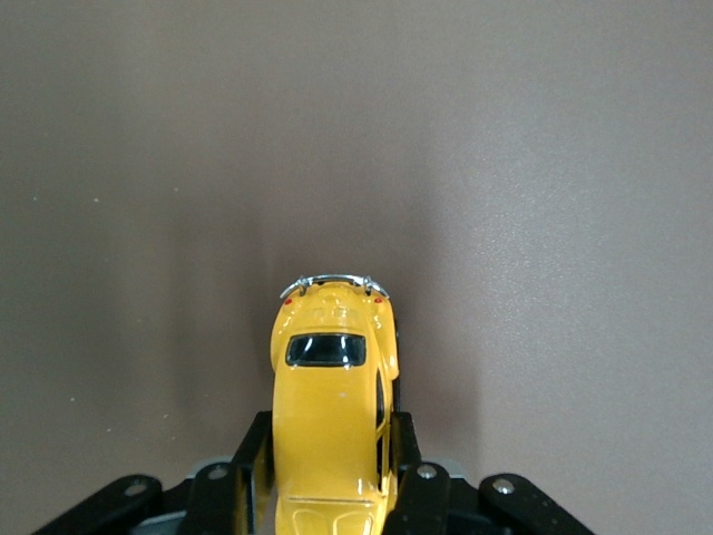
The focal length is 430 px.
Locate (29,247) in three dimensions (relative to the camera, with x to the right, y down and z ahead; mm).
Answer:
(-143, -11, 185)

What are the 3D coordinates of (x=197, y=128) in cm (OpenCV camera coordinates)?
(-6.5, -5.8, 17.2)

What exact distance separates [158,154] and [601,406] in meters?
0.198

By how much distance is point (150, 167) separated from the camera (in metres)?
0.176

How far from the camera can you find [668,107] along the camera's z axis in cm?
15.1

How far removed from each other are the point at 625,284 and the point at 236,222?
149mm

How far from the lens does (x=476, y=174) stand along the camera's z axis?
16.0 cm

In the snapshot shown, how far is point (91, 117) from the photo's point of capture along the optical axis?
178 mm

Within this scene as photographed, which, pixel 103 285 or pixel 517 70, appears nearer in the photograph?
pixel 517 70

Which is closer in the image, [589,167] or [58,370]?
[589,167]

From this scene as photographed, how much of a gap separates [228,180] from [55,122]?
0.081 m

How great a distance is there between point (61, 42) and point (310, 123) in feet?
0.366

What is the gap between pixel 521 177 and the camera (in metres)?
0.158

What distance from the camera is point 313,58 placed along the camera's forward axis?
0.165 meters

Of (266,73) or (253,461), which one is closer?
(253,461)

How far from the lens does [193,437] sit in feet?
0.590

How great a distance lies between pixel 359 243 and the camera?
0.548ft

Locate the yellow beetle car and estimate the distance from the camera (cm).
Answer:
[330, 412], 13.6 cm
